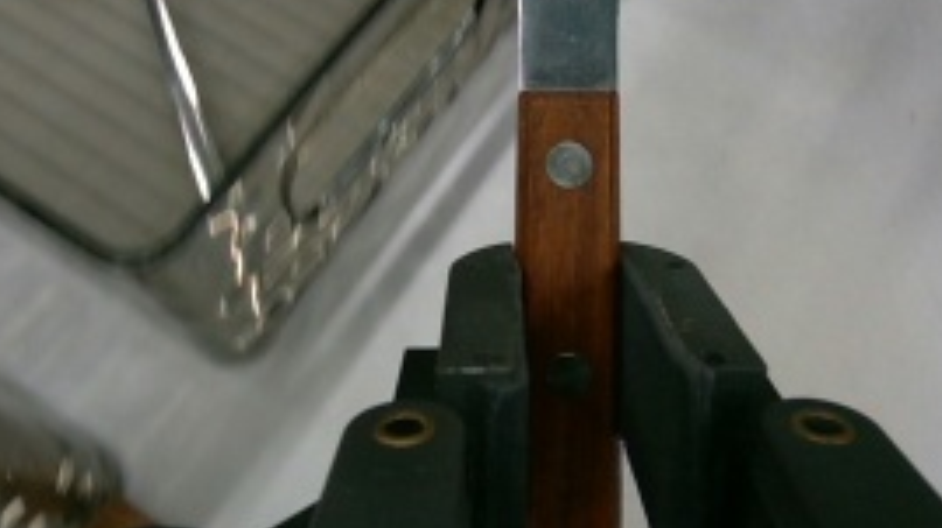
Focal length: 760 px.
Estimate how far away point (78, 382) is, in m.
0.197
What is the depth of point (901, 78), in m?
0.261
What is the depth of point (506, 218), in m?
0.227
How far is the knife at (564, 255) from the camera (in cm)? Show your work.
Physical span ≈ 1.1 cm
Edges: (520, 255), (618, 255)
Apparent span = 618 - 520 = 98 px
Distance = focal length × physical span / apparent span = 760 × 1.1 / 98 = 8.5 cm
